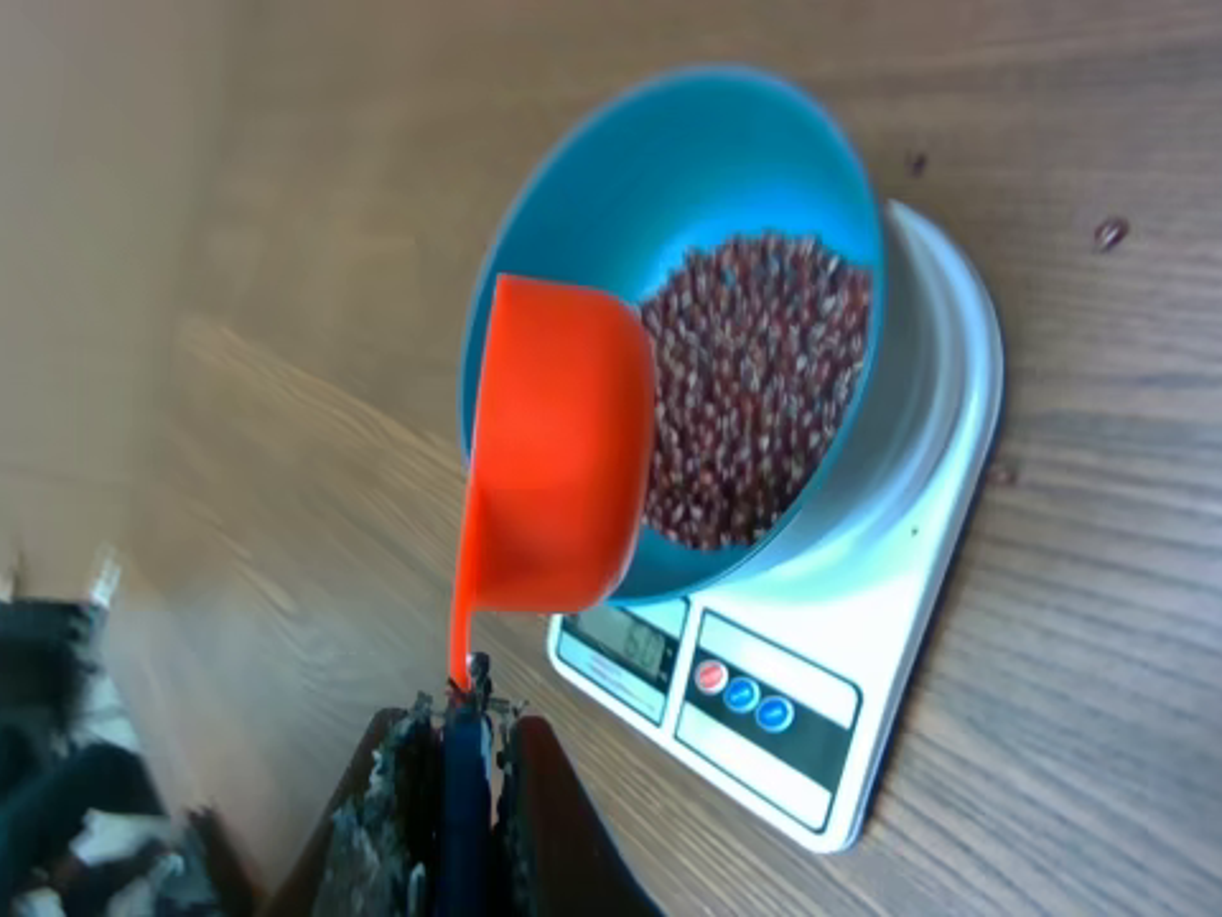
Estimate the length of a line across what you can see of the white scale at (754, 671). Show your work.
Physical size: about 18.2 cm
Edges: (681, 758), (1002, 360)
Size in pixels = sqrt((1002 - 681)^2 + (758 - 360)^2) = 511 px
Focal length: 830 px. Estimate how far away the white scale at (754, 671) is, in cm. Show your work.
Distance from the camera = focal length * physical size / size in pixels = 830 * 18.2 / 511 = 29.6 cm
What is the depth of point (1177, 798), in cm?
21.8
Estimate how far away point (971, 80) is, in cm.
29.1
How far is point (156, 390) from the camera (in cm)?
94.6
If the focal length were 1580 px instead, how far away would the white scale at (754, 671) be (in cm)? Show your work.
Distance from the camera = focal length * physical size / size in pixels = 1580 * 18.2 / 511 = 56.3 cm
